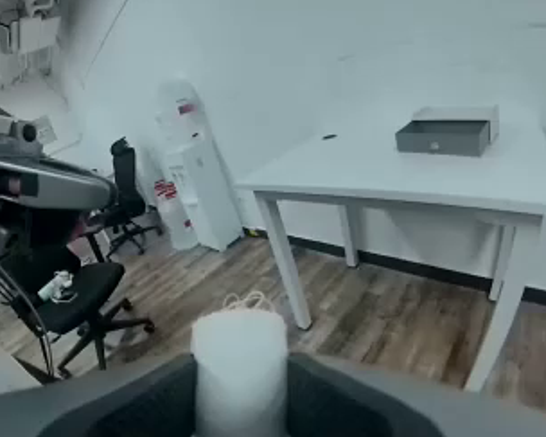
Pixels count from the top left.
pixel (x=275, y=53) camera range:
113 centimetres.
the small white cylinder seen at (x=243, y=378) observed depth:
9 centimetres.
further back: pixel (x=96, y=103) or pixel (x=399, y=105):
Pixel (x=96, y=103).
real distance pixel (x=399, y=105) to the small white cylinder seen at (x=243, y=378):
108 centimetres.
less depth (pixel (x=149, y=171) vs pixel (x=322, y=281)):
Pixel (x=322, y=281).
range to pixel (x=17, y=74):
264 centimetres.
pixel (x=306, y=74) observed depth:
110 centimetres.
